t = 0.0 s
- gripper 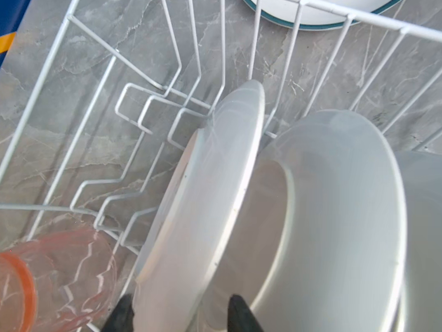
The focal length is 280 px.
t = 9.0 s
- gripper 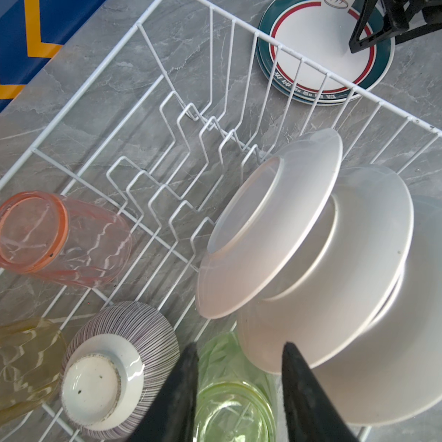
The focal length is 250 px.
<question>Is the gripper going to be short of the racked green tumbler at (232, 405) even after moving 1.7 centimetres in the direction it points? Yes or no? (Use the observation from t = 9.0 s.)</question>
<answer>Yes</answer>
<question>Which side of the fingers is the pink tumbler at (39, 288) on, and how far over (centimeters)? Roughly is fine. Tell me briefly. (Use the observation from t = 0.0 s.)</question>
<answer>Best guess: 10 centimetres left.</answer>
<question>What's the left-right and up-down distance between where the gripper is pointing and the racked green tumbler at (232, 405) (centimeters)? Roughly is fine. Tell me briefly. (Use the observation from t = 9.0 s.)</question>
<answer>Correction is 0 centimetres left and 9 centimetres down.</answer>
